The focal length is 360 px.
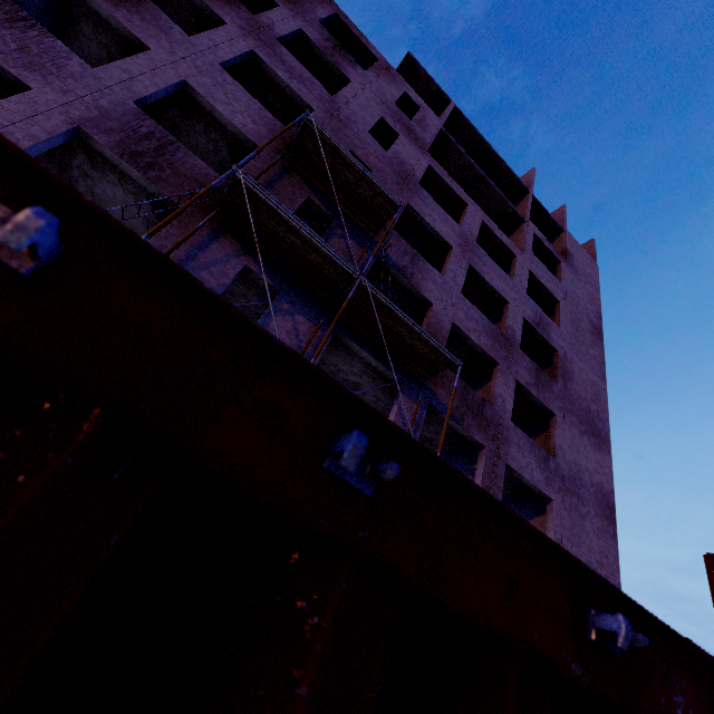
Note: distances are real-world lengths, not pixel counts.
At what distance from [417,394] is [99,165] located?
11.4 meters

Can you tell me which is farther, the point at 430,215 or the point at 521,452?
the point at 430,215

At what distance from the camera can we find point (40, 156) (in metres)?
10.5

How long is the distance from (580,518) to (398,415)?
383 inches

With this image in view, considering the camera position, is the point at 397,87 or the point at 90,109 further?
the point at 397,87

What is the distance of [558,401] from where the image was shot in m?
16.7

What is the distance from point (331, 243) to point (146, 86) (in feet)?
21.8

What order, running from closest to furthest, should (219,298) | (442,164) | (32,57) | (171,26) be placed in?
(219,298)
(32,57)
(171,26)
(442,164)

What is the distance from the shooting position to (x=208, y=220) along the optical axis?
9.38m

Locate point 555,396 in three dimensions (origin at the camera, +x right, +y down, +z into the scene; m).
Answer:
(9.27, 1.85, 16.72)

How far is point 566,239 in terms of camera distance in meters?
25.5

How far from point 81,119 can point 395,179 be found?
11.0 m

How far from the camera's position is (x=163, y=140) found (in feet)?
32.0

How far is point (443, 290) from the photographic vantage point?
48.1 feet

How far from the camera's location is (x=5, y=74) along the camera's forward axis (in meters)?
8.23

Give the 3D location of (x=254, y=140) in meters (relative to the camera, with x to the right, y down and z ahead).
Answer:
(-3.34, -7.10, 11.68)

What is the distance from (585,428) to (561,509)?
16.7ft

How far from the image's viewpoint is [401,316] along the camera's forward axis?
1004 centimetres

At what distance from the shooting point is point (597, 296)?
81.3 ft

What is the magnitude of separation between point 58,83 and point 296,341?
845 centimetres

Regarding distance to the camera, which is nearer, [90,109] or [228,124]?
[90,109]

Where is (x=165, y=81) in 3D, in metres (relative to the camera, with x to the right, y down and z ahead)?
(-5.61, -8.07, 10.48)

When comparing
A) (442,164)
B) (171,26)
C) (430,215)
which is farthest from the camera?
(442,164)
